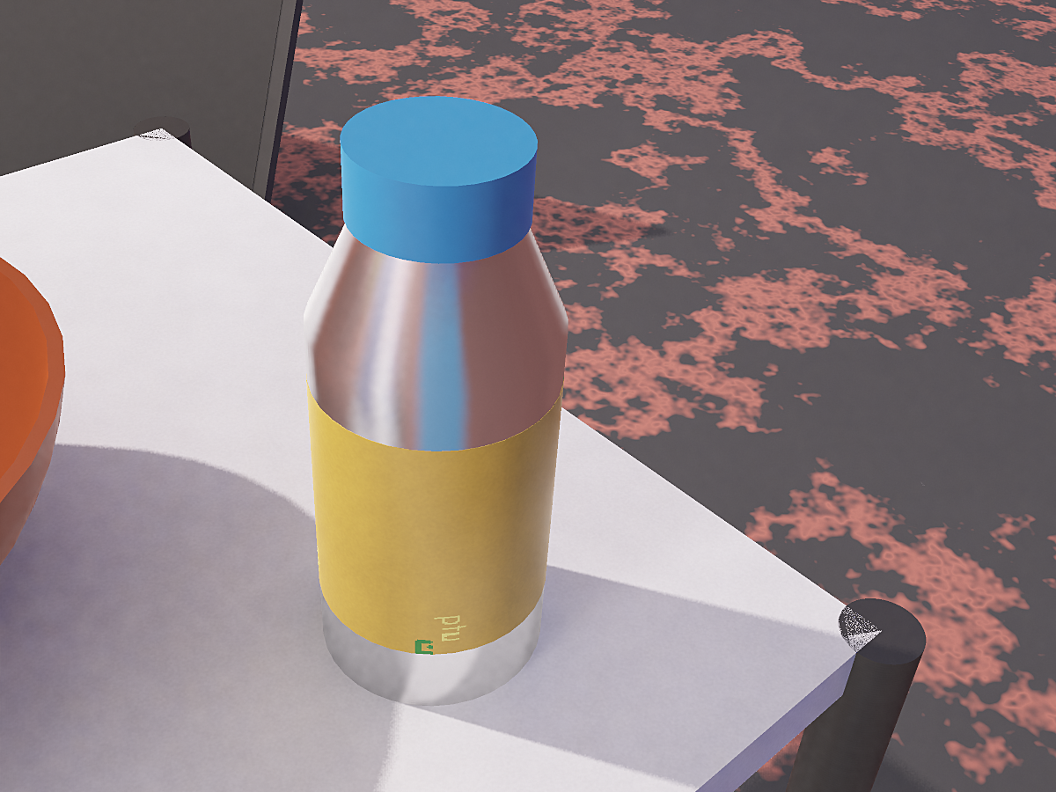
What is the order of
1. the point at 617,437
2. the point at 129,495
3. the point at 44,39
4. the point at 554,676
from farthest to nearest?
the point at 44,39 > the point at 617,437 > the point at 129,495 > the point at 554,676

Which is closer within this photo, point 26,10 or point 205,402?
point 205,402

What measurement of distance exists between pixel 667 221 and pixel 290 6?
0.963ft

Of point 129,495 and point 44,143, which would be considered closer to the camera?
point 129,495

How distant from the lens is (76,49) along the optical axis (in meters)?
0.786

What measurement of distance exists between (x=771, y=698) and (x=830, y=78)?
92.7 cm

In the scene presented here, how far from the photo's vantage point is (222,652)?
0.247m

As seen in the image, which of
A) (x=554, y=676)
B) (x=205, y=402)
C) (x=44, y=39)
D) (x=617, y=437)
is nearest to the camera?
(x=554, y=676)

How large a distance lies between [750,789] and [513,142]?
1.276 ft

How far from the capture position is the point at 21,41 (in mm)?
798

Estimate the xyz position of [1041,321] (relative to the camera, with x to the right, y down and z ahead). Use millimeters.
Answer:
(327, -47, 801)

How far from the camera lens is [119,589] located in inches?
10.20

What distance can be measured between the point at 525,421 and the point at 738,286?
628 millimetres

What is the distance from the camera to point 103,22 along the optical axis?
777 millimetres

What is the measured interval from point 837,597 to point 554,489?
0.349 meters

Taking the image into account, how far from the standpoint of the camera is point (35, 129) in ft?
2.645

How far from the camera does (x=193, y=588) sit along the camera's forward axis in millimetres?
260

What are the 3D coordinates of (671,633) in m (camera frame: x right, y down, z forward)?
(0.030, 0.049, 0.258)

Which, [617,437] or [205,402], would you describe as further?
[617,437]

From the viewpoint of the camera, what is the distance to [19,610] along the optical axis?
25.3 centimetres

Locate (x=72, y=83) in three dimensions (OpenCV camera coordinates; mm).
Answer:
(-287, -197, 791)

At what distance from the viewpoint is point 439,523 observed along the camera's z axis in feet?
0.691

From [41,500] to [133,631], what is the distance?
4.7 cm
